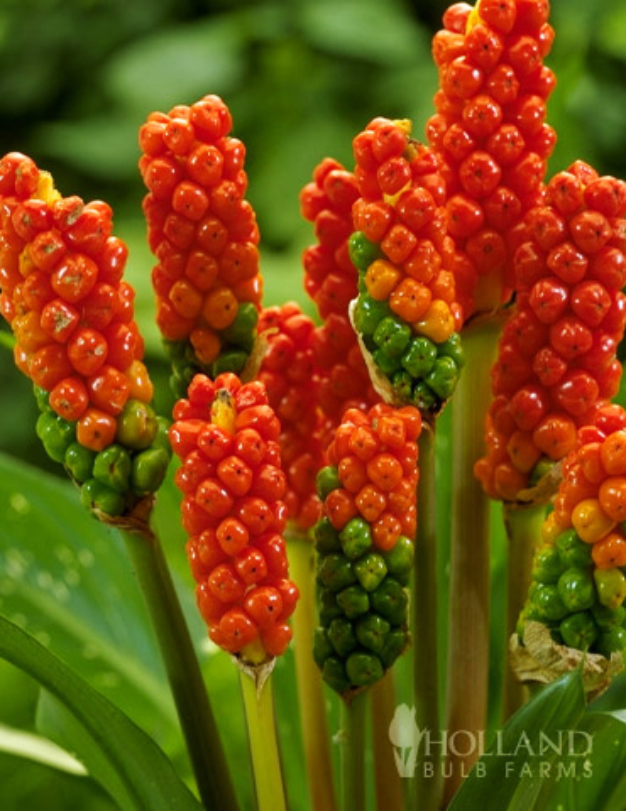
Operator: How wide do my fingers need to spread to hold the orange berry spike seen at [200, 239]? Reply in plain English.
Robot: Approximately 20 mm.
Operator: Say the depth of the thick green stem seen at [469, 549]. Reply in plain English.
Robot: I'd estimate 423 mm.
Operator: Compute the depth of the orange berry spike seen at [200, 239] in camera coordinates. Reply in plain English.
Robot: I'd say 389 mm.
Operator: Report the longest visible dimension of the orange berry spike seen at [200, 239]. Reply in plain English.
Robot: Estimated 51 mm.
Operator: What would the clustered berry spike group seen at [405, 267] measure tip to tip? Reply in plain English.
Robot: It comes to about 54 mm.
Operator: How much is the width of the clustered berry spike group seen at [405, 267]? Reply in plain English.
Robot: I'd estimate 16 mm.
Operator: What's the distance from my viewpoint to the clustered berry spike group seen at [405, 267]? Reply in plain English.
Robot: 375 mm, roughly.
